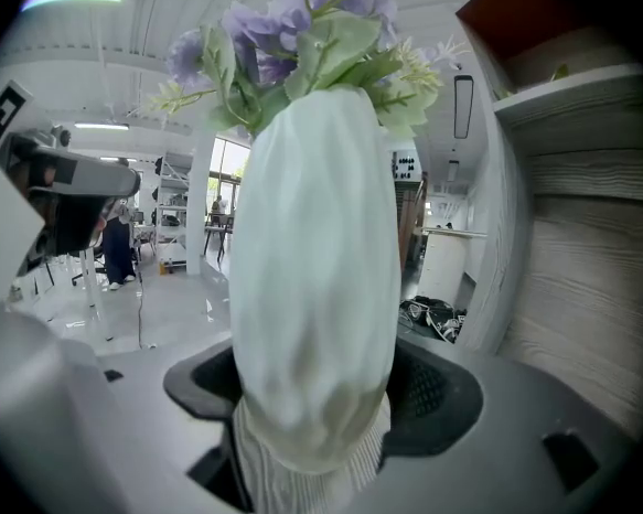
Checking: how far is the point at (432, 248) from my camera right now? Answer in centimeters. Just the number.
126.8
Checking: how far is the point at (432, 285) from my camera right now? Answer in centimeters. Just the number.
126.0
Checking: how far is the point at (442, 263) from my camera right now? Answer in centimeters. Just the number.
120.4
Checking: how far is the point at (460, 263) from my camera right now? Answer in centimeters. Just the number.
113.7
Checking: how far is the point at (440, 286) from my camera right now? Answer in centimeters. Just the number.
121.7
